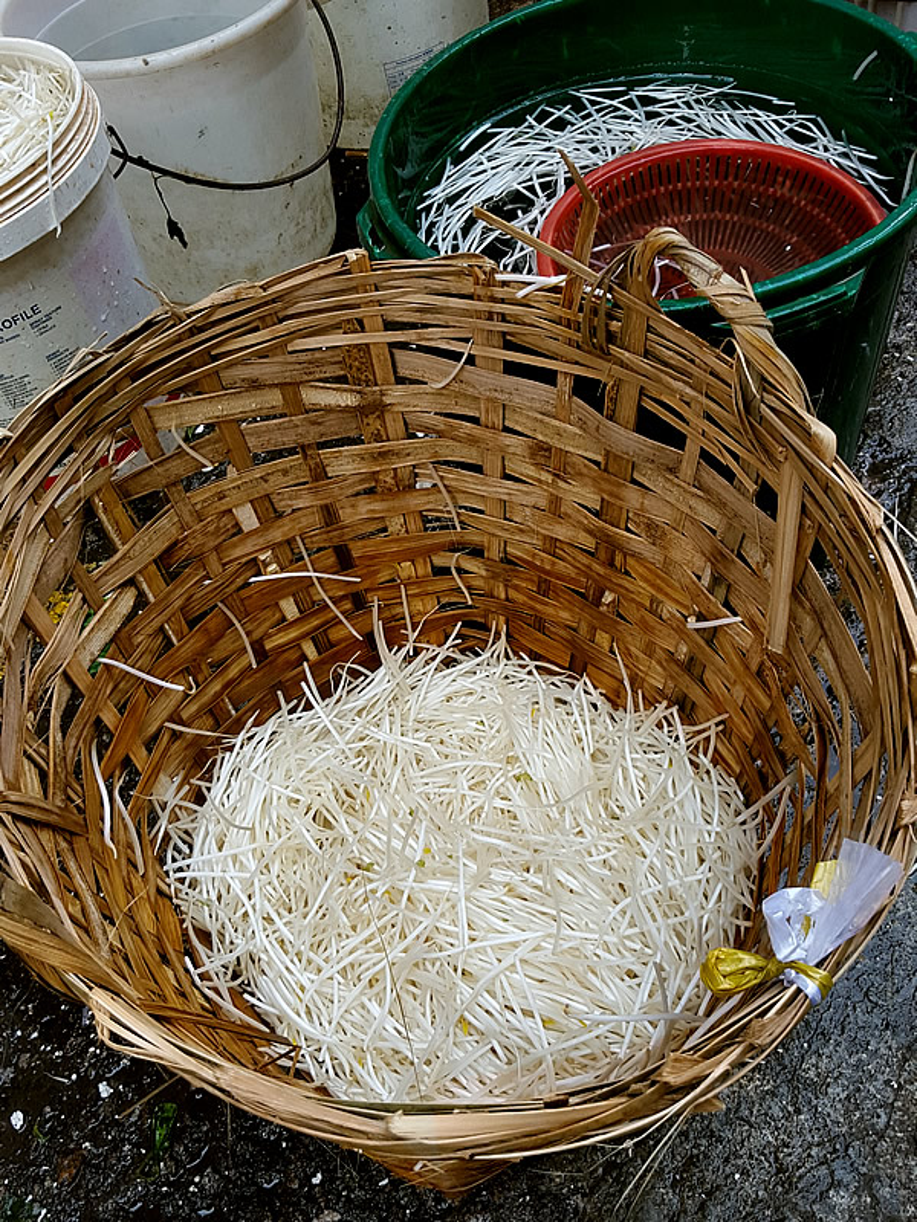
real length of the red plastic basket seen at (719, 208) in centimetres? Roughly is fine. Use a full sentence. Judging from the image, the red plastic basket seen at (719, 208) is about 26 centimetres long.
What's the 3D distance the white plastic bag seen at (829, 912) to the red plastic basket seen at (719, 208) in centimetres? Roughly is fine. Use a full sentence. Measured in 3D, the distance from the white plastic bag seen at (829, 912) to the red plastic basket seen at (719, 208) is 69 centimetres.
